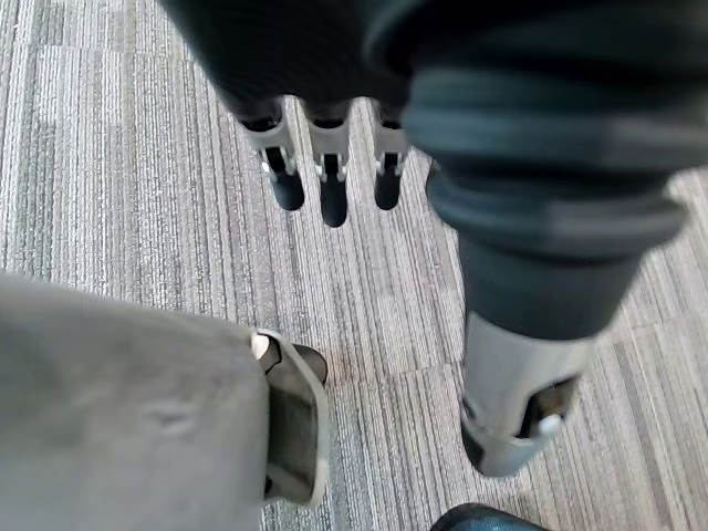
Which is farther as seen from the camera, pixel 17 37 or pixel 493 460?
pixel 17 37

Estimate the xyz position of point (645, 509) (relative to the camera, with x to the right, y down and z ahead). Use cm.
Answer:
(44.8, 37.4, 52.6)

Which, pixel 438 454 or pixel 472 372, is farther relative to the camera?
pixel 438 454

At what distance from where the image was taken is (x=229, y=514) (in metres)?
0.089

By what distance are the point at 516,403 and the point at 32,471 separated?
3.65 inches

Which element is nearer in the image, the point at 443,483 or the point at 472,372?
the point at 472,372

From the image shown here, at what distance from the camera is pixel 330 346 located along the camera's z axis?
41.5 centimetres

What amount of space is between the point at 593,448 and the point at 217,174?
678mm

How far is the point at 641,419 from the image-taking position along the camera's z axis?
0.569 metres

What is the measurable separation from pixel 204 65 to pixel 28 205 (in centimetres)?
43.0

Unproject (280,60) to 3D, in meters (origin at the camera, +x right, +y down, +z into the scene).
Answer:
(-0.016, -0.040, 0.063)

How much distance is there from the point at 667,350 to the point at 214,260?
0.813 metres

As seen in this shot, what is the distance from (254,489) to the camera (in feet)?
0.323

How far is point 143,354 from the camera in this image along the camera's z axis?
0.087 meters

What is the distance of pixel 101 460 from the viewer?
0.072 m

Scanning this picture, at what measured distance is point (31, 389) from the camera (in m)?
0.068

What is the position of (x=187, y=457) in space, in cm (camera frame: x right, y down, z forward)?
(-4.4, 4.5, 8.3)

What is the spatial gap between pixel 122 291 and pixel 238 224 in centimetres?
14.4

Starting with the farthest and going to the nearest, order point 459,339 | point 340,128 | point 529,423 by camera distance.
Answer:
point 459,339 → point 340,128 → point 529,423

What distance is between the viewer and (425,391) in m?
0.443

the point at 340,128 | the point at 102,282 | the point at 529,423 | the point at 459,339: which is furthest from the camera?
the point at 459,339

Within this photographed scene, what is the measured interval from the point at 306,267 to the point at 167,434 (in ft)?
1.162

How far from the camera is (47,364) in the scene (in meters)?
0.072
